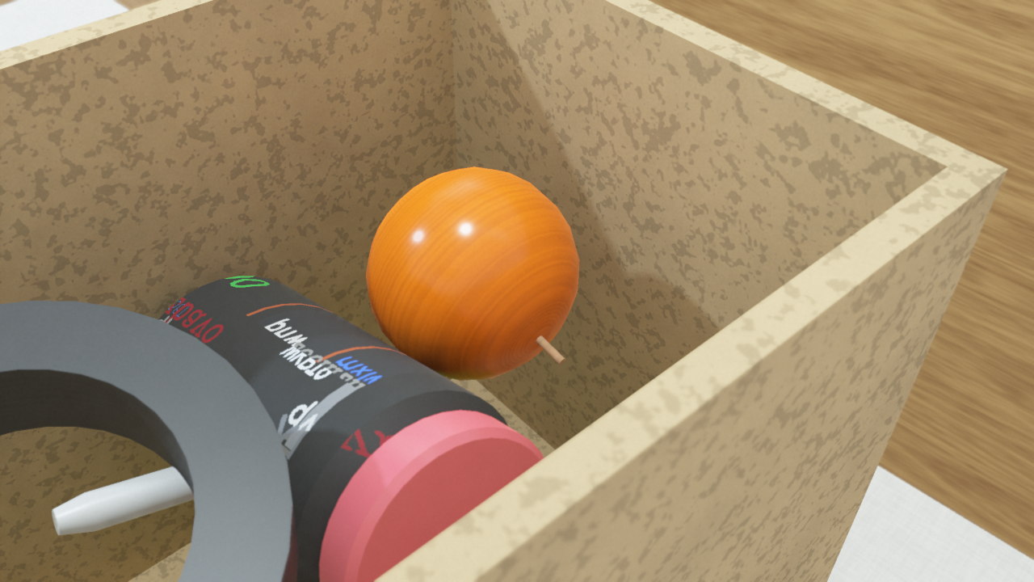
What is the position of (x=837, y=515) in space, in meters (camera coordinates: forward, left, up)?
(0.287, -0.096, -0.067)

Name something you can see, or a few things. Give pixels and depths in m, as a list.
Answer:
- plug (121, 502): 0.211 m

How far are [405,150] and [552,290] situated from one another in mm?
111

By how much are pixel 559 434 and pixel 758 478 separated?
8.33 inches

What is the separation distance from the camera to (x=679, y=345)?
0.322 metres

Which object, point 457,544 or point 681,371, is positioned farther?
point 681,371

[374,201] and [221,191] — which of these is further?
[374,201]

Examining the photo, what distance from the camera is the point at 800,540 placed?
27.0 centimetres

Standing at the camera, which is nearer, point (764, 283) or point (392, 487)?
point (392, 487)

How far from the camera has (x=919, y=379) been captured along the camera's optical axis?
75.3 cm

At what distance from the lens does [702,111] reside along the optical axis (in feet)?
0.871

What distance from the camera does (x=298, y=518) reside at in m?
0.226

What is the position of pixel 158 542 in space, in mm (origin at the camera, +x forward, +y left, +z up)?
(377, 142, -100)

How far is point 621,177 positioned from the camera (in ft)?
1.001

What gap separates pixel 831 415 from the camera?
223 millimetres

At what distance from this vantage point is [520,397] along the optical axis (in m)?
0.429

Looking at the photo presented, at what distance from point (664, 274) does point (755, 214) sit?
5.0 centimetres

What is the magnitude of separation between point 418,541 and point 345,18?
0.171 m
